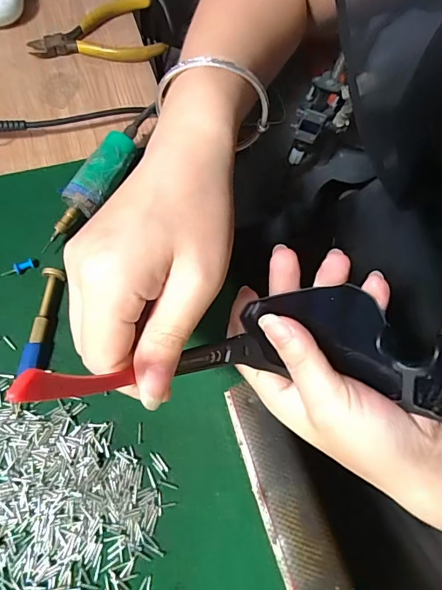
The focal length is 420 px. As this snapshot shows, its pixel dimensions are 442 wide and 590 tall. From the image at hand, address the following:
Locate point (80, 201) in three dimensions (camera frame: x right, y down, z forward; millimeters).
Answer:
(-99, -66, 280)

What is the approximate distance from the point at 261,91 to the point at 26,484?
0.250 metres

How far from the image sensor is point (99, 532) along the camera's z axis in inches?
9.33

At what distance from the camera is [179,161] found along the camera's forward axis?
0.168m

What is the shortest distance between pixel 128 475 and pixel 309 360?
0.419ft

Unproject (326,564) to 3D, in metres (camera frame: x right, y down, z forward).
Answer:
(0.056, 0.146, 0.248)

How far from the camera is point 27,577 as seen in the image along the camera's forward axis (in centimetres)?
22.6

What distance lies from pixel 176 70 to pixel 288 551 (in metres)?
0.261

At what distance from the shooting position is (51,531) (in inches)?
9.17

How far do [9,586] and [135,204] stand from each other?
8.51 inches

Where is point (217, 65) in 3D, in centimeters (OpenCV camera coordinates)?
(-0.2, -11.0, 19.3)

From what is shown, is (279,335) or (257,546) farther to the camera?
(257,546)

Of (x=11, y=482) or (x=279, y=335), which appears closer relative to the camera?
(x=279, y=335)

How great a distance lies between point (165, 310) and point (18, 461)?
0.503 feet

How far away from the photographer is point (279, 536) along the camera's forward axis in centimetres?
24.7

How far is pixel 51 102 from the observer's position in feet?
1.105

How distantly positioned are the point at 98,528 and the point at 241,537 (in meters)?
0.081

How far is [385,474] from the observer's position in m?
0.217

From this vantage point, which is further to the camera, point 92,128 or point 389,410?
point 92,128

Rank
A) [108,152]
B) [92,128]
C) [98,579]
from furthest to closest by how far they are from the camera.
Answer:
[92,128], [108,152], [98,579]

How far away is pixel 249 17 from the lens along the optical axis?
0.253 meters

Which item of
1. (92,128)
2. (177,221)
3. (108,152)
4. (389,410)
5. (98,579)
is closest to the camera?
(177,221)

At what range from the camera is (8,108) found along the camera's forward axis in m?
0.334
